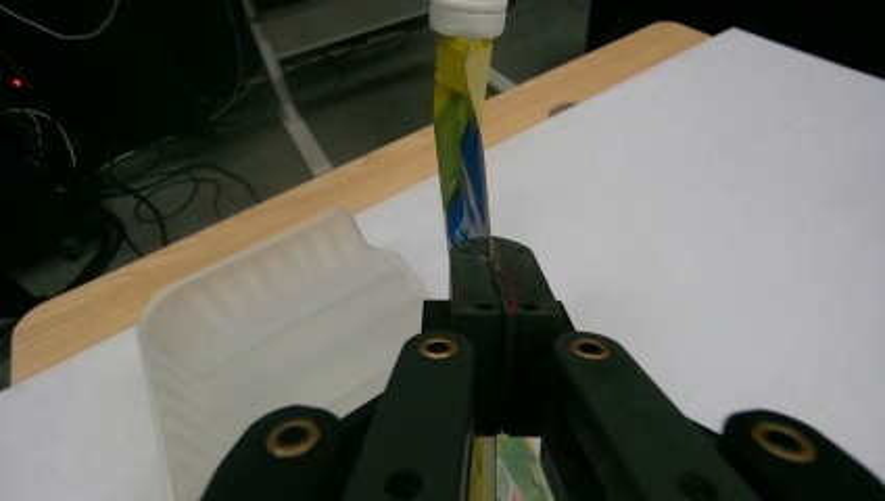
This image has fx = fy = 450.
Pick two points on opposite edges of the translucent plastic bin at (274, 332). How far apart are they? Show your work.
Physical span ≈ 14.6 cm
Opposite edges: (153, 409), (406, 266)
Span in pixels = √((406 - 153)² + (409 - 266)²) = 291 px
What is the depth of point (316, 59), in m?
1.863
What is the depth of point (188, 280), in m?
0.245
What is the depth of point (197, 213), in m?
1.342
